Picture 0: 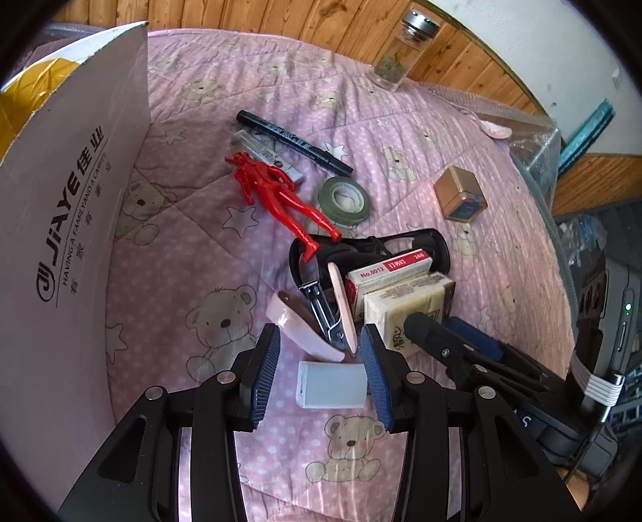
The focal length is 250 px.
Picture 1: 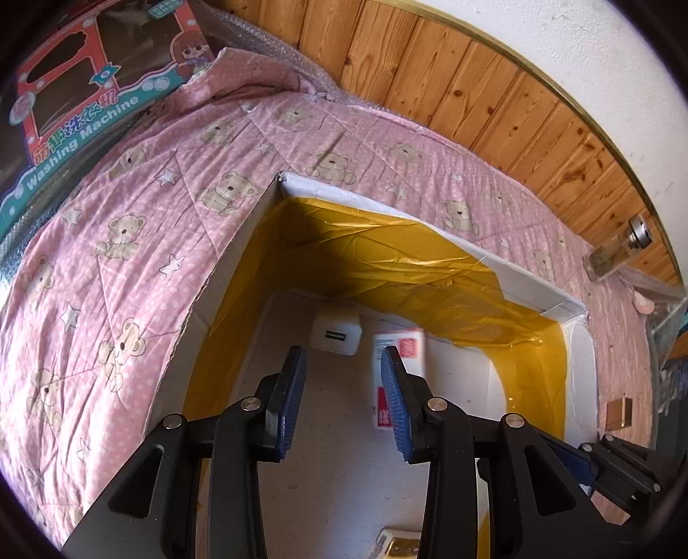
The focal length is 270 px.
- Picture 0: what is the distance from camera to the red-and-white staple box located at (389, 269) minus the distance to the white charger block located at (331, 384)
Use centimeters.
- 2.5 cm farther.
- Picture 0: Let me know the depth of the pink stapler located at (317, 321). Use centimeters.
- Approximately 15.6 cm.
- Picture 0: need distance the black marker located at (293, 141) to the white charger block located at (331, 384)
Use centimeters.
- Just about 21.4 cm.
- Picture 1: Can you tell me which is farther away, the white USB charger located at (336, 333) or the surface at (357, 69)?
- The surface at (357, 69) sits farther back.
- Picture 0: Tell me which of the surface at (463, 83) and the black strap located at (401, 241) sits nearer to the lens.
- I'd say the black strap located at (401, 241).
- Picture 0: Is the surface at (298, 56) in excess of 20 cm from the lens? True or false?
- True
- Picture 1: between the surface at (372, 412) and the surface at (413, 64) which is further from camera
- The surface at (413, 64).
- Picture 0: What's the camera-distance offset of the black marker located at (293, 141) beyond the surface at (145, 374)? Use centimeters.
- That's about 10.1 cm.
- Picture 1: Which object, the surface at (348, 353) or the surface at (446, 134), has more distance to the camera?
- The more distant is the surface at (446, 134).
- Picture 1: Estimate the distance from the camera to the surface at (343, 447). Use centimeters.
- Somewhere near 17.0 cm.
